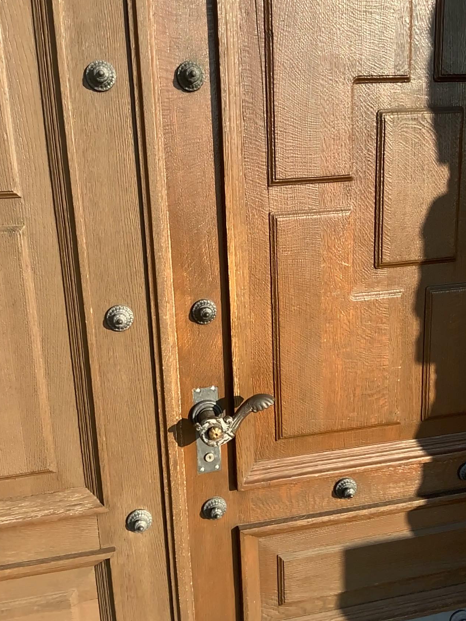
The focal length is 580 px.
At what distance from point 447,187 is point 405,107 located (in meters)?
0.22

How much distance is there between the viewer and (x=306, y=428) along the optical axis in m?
1.53

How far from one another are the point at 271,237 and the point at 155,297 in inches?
12.1

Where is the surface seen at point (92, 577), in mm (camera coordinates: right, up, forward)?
(-359, -683, 1497)

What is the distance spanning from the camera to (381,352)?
4.98 feet

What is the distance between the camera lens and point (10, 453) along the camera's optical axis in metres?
1.36

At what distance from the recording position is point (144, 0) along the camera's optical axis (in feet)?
3.81

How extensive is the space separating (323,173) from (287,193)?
10 centimetres

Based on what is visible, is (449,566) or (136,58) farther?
(449,566)

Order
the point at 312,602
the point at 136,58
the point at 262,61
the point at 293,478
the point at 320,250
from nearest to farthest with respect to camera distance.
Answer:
the point at 136,58 → the point at 262,61 → the point at 320,250 → the point at 293,478 → the point at 312,602

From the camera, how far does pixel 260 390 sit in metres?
1.48

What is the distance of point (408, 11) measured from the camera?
1.34 m

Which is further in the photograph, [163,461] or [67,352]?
[163,461]

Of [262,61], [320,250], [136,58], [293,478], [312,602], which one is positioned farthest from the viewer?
[312,602]

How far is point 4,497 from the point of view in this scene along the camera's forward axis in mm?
1387

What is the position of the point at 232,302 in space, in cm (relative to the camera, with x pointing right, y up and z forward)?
(0, 2, 139)

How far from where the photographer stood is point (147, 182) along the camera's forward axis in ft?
4.15

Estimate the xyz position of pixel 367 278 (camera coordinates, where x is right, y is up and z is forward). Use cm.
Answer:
(33, 8, 146)

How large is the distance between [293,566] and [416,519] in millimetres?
376

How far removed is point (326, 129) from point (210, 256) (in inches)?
15.5

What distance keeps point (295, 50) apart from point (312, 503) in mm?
1133

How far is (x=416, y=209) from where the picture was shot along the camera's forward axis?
4.75 ft

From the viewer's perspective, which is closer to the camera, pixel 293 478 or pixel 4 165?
pixel 4 165
